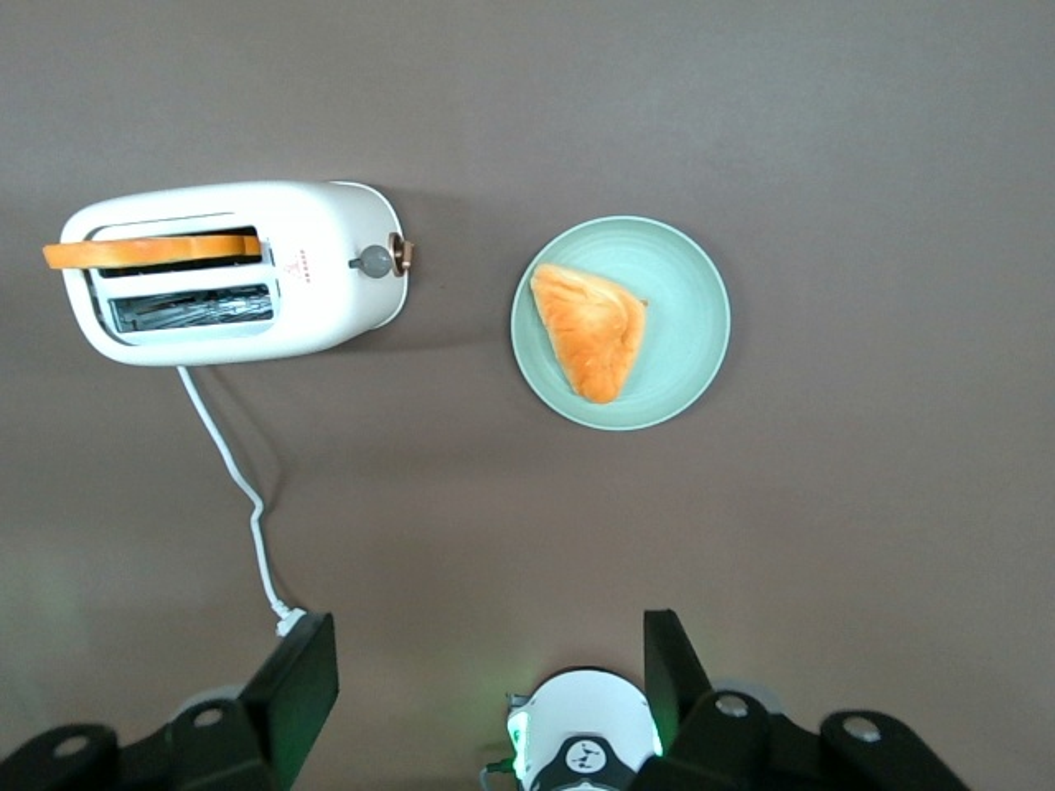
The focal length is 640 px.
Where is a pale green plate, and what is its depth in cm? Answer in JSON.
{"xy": [699, 284], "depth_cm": 57.8}
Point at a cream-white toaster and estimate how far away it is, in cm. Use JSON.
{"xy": [231, 272], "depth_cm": 46.3}
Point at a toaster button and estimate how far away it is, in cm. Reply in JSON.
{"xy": [376, 259], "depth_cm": 47.3}
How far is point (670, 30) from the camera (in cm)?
53.1
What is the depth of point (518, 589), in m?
0.690
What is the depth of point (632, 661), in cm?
70.5
